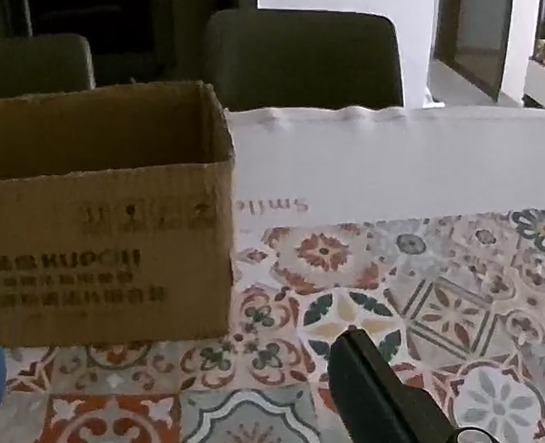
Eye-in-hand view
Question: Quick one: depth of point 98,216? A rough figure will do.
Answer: Approximately 30 cm.

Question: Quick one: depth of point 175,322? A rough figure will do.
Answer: Approximately 37 cm.

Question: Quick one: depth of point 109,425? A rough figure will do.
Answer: Approximately 31 cm.

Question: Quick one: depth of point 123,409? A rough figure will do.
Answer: Approximately 32 cm.

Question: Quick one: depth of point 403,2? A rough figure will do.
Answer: Approximately 153 cm.

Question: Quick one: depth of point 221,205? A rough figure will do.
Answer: Approximately 31 cm.

